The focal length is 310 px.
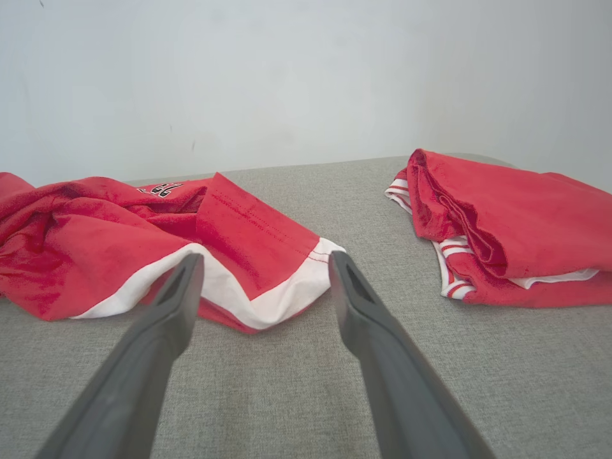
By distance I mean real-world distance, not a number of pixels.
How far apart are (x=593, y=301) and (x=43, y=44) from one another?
2.498ft

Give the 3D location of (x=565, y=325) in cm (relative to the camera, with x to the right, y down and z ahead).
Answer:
(16.2, 6.0, 20.1)

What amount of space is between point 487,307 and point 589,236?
9.6 centimetres

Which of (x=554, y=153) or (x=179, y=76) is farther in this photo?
(x=554, y=153)

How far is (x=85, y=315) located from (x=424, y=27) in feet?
2.049

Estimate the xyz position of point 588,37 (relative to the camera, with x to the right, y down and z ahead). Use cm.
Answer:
(48.9, -33.3, 58.3)

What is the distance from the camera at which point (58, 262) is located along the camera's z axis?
211mm

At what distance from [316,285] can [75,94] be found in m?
0.590

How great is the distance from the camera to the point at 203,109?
0.565 metres

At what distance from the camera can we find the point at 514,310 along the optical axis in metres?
0.209

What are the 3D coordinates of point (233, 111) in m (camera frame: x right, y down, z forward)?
(-0.131, -0.212, 0.573)

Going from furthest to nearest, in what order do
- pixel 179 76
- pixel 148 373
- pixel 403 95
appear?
1. pixel 403 95
2. pixel 179 76
3. pixel 148 373

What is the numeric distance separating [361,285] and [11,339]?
0.236 metres

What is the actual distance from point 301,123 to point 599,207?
448 mm

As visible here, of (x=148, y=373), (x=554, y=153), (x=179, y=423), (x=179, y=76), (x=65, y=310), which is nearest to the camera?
(x=148, y=373)

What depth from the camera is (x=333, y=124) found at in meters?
0.604

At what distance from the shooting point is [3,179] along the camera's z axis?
0.244 m

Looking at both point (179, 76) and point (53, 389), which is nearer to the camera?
point (53, 389)

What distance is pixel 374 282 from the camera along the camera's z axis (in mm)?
229

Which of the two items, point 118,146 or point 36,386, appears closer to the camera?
point 36,386

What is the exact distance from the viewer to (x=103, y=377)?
5.9 centimetres

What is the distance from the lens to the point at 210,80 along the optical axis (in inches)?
21.42

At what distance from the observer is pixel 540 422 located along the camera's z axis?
0.508 feet
